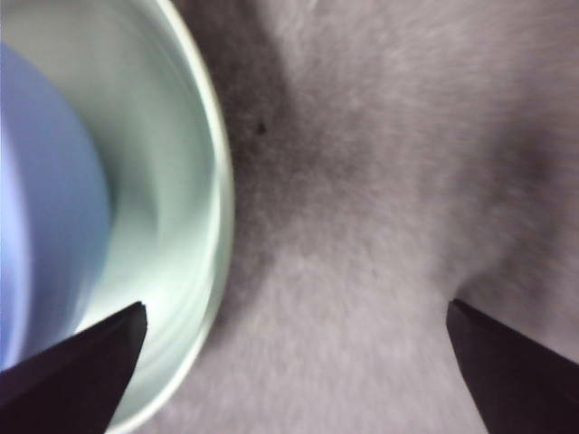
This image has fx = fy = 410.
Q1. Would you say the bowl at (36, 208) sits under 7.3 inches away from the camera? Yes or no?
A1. yes

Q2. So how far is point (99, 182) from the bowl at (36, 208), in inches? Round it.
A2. Approximately 2 inches.

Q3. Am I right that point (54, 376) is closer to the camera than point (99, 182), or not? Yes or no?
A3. yes

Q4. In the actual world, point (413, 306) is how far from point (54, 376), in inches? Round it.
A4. My estimate is 4 inches.

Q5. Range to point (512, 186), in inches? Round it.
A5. Roughly 5 inches from the viewpoint.

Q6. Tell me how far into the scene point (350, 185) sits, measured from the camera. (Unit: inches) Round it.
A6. I'd say 5 inches.

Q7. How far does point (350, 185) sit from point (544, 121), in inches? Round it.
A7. Best guess: 2 inches.

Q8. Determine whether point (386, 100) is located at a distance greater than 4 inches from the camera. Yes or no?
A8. yes

